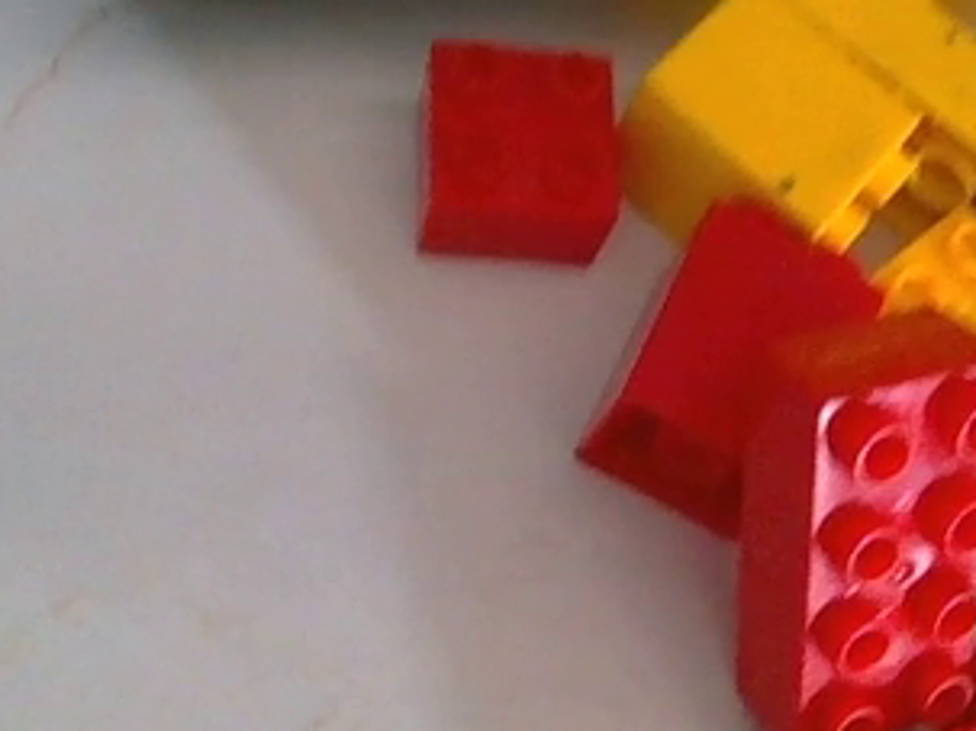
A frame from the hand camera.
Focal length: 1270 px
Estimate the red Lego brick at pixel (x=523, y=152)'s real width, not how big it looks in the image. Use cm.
about 3.1 cm
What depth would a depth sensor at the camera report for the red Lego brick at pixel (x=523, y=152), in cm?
about 20.9 cm
